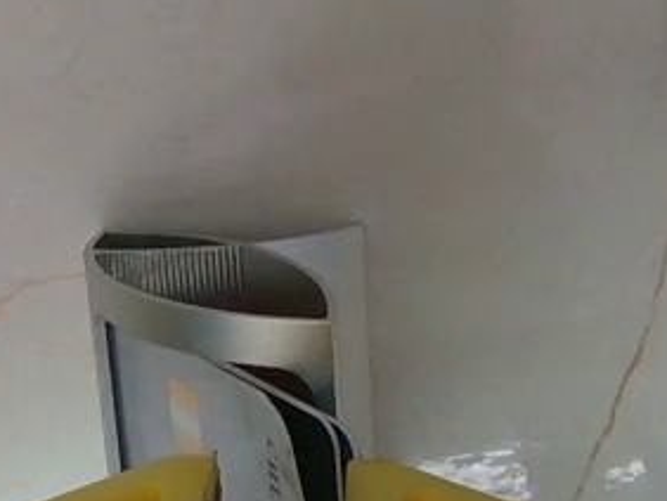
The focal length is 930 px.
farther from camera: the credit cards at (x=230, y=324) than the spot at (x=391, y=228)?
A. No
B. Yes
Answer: A
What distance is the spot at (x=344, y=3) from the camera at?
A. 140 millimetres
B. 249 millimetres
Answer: A
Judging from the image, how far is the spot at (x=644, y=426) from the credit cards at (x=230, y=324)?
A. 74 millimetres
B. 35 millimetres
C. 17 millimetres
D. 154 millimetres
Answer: A
